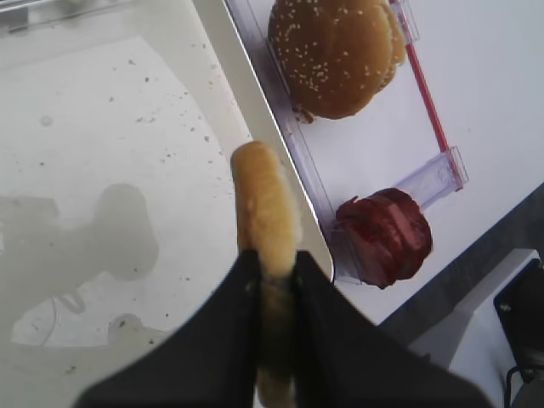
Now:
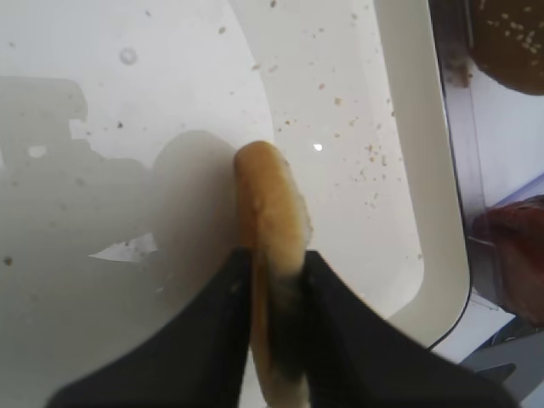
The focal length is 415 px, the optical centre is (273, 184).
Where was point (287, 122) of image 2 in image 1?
[168, 156]
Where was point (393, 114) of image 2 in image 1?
hidden
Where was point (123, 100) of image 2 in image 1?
[43, 149]
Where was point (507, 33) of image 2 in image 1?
[301, 81]
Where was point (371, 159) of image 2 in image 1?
hidden
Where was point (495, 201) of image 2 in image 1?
hidden
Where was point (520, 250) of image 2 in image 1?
[356, 229]
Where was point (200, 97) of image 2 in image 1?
[98, 143]
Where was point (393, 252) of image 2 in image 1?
hidden
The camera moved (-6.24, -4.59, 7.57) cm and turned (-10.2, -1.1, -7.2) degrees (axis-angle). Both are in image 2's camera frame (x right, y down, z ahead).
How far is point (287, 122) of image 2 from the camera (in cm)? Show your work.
Same point in image 1: (168, 156)
Lens distortion: small
With the camera's turn undone = (168, 156) rotated by (10.2, 1.1, 7.2) degrees = (182, 68)
Disparity in x = 182 - 287 = -105 px
Pixels from centre = 182 - 273 = -91 px
Depth = (focal length * move right - pixels from centre * move ahead) / disparity = (415 * (-6.24) - (-91) * 7.57) / (-105) = (-2589.6 - (-688.87)) / (-105) = -1900.73 / (-105) = 18.1 cm
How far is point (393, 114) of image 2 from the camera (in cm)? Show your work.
Same point in image 1: hidden, so can't triangulate
Estimated depth ≈ 21.4 cm
